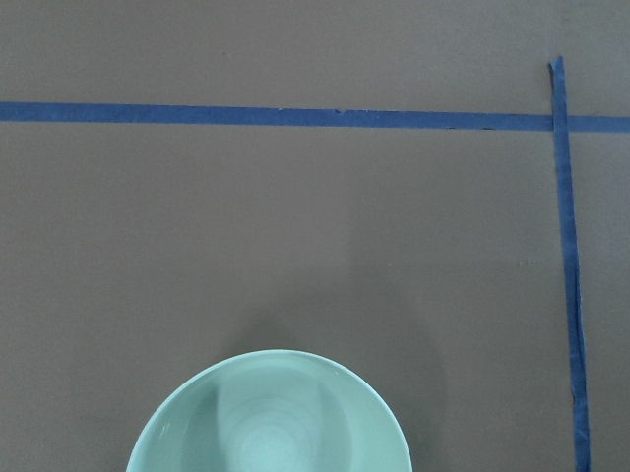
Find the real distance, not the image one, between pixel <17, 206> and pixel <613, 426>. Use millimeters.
340
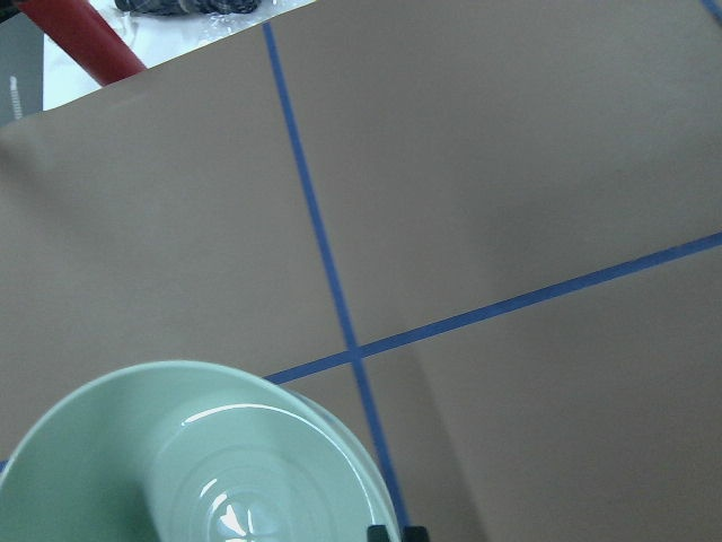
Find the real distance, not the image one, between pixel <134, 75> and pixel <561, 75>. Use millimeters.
464
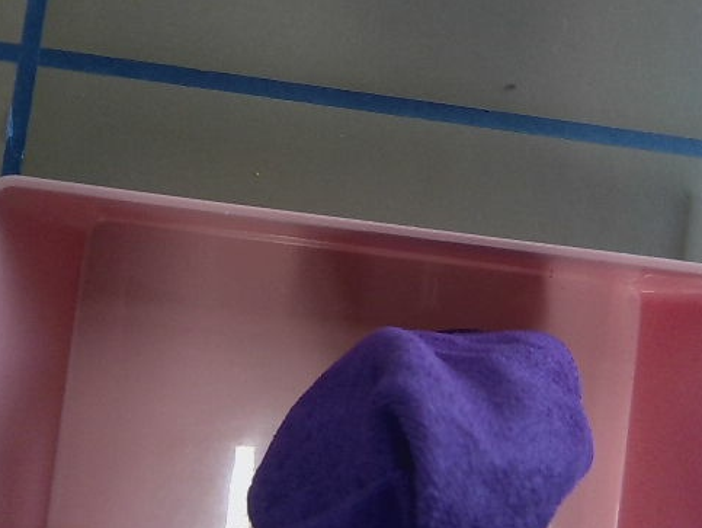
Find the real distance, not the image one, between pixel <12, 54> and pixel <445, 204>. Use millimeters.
245
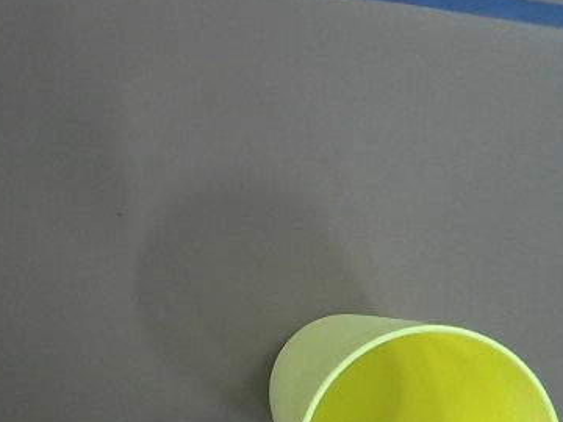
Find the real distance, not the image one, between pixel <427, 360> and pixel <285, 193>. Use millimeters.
79
